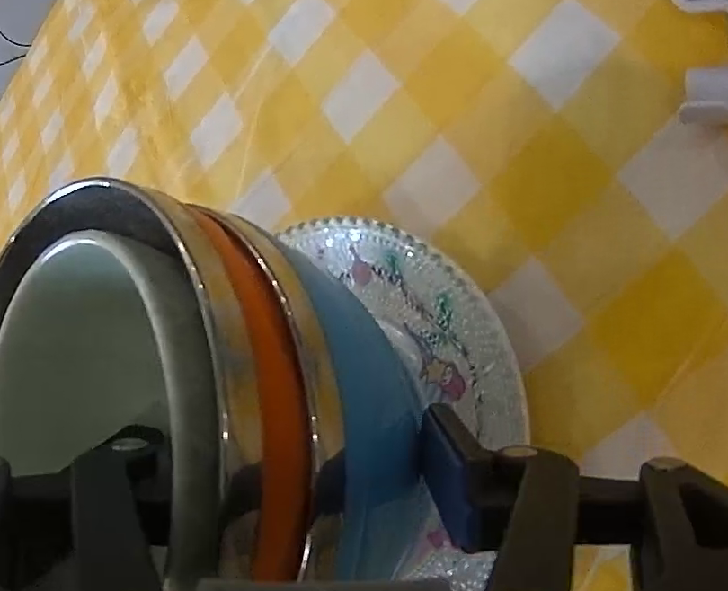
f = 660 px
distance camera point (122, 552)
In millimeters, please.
68
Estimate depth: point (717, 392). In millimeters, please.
150
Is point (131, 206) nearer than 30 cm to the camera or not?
yep
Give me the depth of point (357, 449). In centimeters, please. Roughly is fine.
11
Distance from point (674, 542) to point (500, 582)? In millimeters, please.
23
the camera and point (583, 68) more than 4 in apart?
yep
